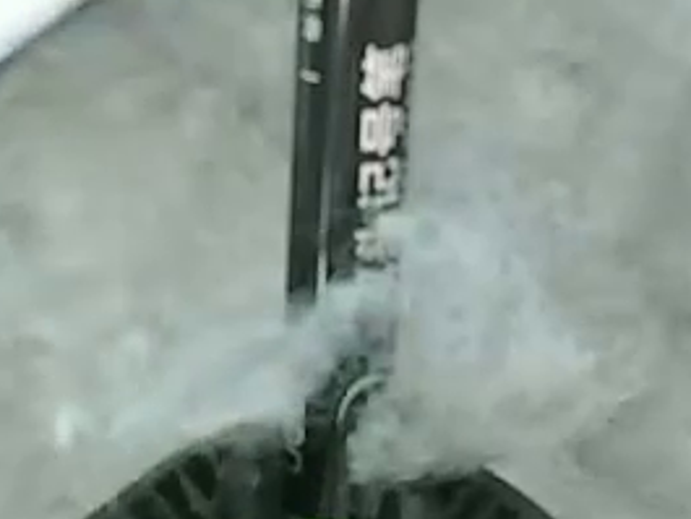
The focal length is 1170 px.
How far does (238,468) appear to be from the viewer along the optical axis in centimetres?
11.9

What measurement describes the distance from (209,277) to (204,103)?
0.032 metres

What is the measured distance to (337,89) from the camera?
0.349 ft

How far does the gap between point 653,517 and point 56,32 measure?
143 mm

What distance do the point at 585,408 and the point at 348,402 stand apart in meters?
0.114

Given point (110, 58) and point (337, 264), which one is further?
point (110, 58)

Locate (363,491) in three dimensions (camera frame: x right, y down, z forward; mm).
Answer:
(2, 24, 122)

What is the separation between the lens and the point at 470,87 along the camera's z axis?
211 mm

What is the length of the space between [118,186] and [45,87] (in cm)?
2.1

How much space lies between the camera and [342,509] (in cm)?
12.2

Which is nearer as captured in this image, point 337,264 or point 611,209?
point 337,264

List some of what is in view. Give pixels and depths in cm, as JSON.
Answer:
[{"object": "green marker", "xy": [353, 40], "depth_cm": 10.5}]

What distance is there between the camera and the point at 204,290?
0.218 metres

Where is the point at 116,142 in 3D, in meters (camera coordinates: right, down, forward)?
(-0.041, -0.021, 0.213)

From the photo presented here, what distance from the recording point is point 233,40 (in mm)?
210

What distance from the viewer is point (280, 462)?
0.122 metres

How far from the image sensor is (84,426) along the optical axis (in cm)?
22.3

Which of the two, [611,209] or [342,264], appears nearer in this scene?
[342,264]
